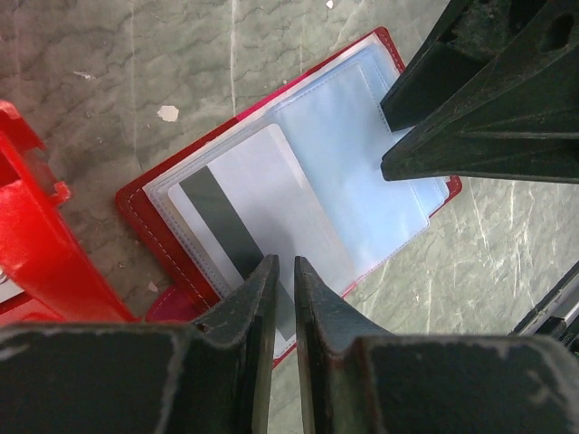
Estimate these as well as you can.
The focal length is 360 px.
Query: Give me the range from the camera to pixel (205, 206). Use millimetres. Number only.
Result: 140
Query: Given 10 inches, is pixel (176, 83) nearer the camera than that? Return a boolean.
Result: True
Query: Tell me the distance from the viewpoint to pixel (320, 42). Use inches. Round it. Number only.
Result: 7
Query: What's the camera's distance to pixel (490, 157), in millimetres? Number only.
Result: 138
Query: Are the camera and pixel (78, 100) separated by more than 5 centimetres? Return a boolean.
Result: True
